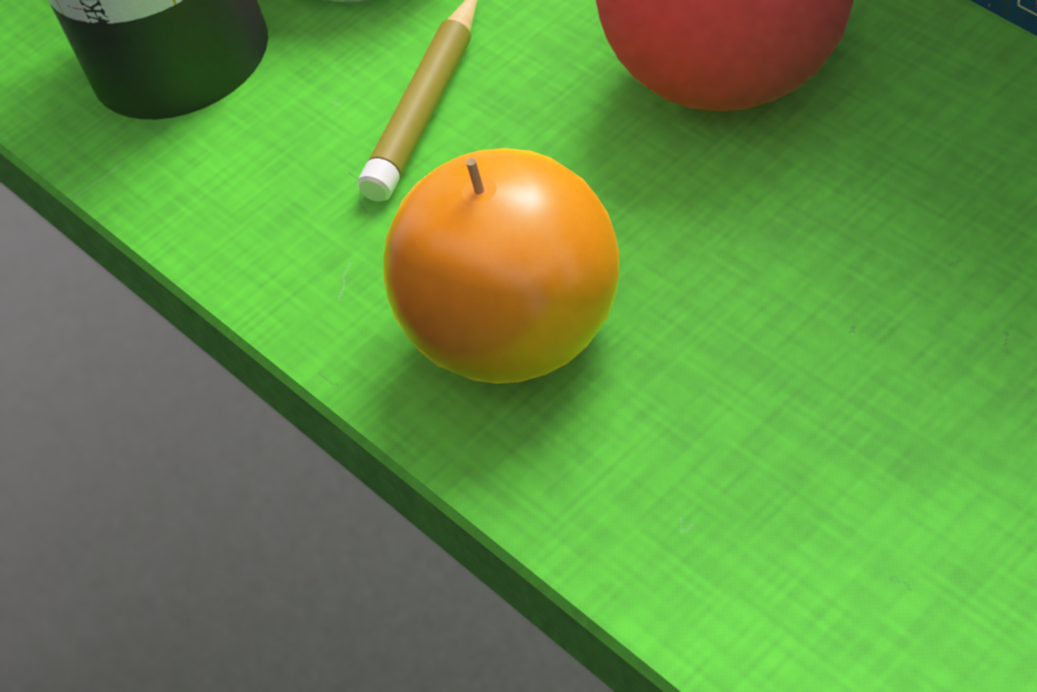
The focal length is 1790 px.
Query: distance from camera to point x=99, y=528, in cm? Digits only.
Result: 159.8
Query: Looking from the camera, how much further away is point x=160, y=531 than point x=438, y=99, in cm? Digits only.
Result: 104.5
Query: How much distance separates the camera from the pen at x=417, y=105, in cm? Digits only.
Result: 53.0
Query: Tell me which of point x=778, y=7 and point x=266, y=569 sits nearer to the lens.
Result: point x=778, y=7
